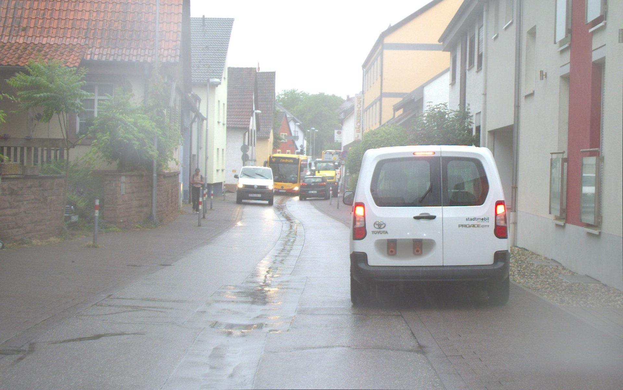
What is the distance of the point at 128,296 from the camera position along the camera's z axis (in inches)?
502

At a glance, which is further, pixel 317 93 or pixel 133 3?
pixel 133 3

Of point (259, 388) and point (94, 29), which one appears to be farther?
point (94, 29)

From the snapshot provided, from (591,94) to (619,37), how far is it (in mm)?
1983

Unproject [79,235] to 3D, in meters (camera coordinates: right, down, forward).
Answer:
(-4.65, 0.88, 22.45)

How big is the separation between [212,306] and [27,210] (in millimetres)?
8696

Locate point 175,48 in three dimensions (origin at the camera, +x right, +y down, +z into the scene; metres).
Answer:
(-3.54, -3.73, 29.43)

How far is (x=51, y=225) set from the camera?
69.6 feet

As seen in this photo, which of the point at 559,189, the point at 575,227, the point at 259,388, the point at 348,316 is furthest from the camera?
the point at 559,189

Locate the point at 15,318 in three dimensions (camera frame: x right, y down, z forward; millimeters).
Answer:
(-2793, 1207, 10579)

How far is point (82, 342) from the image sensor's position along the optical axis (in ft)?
31.0

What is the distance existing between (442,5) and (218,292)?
51546 mm

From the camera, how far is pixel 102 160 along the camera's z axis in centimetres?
2918

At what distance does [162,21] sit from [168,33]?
2.36 meters

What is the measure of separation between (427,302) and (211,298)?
107 inches

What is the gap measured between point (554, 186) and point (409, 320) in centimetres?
896

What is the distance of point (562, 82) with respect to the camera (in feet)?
63.6

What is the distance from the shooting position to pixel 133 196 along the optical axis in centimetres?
2605

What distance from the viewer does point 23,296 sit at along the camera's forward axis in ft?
40.2

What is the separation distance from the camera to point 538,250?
2147 centimetres

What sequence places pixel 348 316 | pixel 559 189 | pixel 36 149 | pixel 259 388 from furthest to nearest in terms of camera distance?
1. pixel 36 149
2. pixel 559 189
3. pixel 348 316
4. pixel 259 388

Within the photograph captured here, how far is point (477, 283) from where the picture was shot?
11795 millimetres

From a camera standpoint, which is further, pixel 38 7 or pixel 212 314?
pixel 38 7
